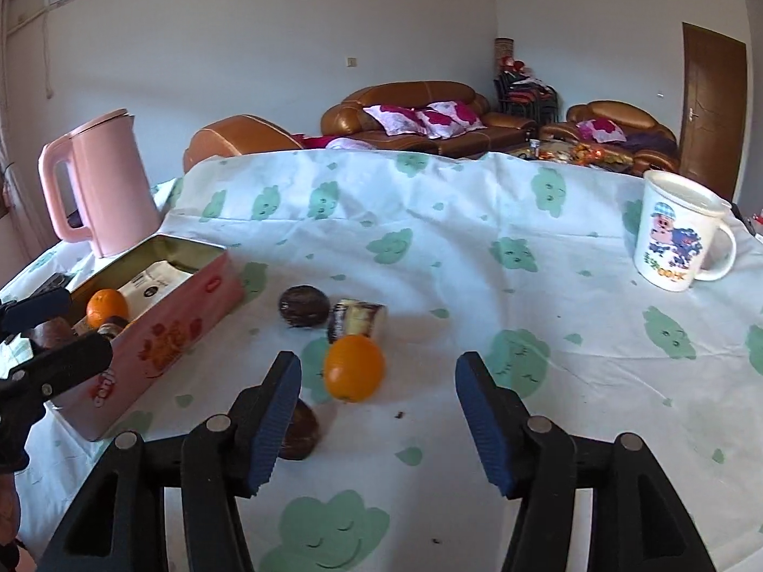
How much distance separates the camera from the brownish-yellow round fruit seen at (355, 359)? Answer in a sentence. The scene depth at the brownish-yellow round fruit seen at (355, 359) is 7.0 inches.
For a two-finger grasp, how wide is the brownish-yellow round fruit seen at (355, 359)? Answer in a sentence. Edge to edge, the brownish-yellow round fruit seen at (355, 359) spans 1.3 inches.
